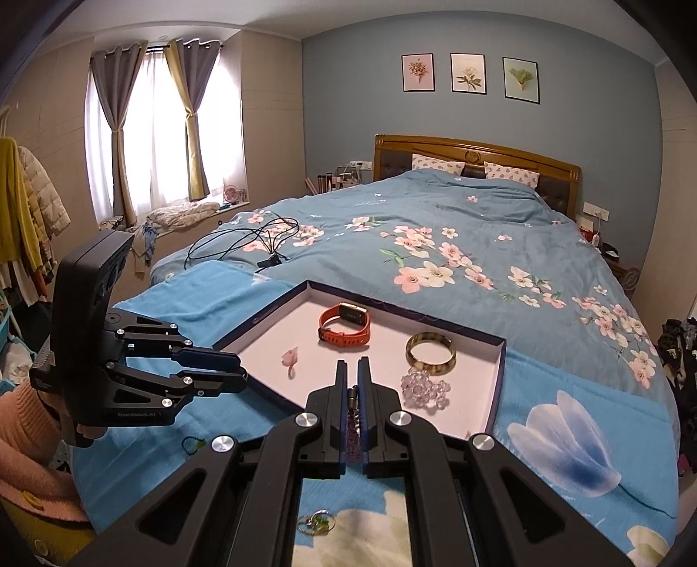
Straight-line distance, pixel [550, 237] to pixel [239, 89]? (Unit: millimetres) 2700 millimetres
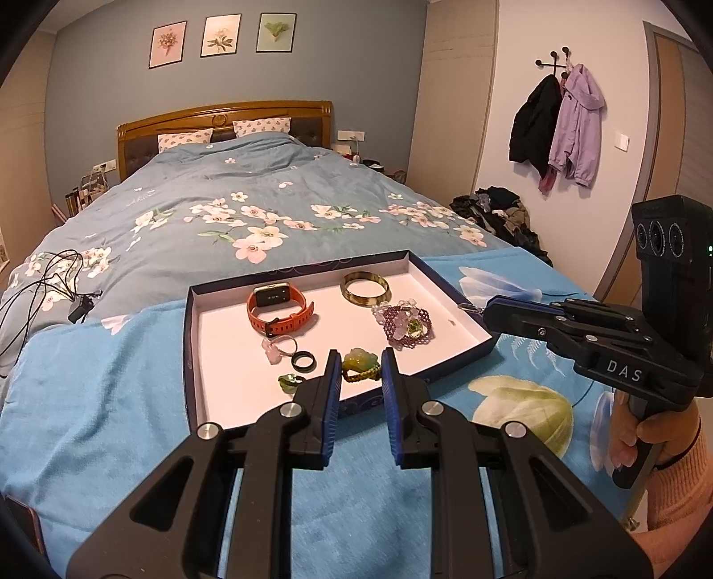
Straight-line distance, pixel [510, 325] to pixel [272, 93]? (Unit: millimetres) 2343 millimetres
